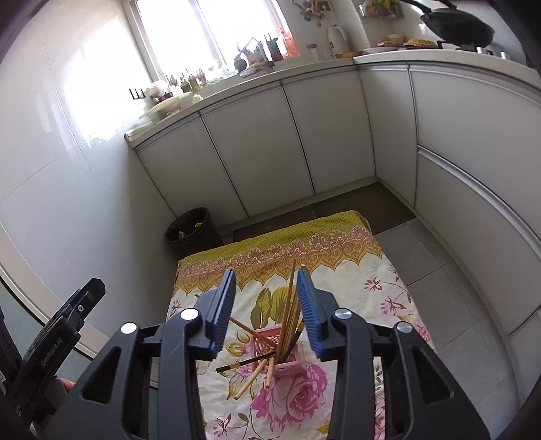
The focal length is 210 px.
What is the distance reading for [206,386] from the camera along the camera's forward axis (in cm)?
33.7

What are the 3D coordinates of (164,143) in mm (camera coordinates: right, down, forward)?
(-511, -399, 893)

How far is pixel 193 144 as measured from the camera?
36.16 inches

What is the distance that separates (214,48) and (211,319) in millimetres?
1702

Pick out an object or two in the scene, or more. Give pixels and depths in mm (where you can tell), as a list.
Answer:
- floral cloth (338, 271): 472 mm
- dark chopstick (243, 363)
- black waste bin (191, 230)
- pink slotted holder (291, 359)

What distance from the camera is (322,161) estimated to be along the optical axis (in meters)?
1.044

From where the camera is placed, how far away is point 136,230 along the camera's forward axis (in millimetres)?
782

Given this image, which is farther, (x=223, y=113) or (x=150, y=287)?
(x=223, y=113)

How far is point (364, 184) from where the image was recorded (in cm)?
116.4

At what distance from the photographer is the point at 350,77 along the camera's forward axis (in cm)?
77.1

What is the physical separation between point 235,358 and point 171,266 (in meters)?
0.704

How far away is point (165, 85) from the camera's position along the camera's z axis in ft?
3.721

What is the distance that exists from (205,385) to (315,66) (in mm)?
1197

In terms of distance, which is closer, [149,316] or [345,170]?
[149,316]

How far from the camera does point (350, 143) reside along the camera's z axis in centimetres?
98.6

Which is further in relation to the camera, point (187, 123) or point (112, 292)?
point (187, 123)

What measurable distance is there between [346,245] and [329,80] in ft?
2.579

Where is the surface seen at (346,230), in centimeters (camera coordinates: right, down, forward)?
(22.3, 1.8, 55.6)
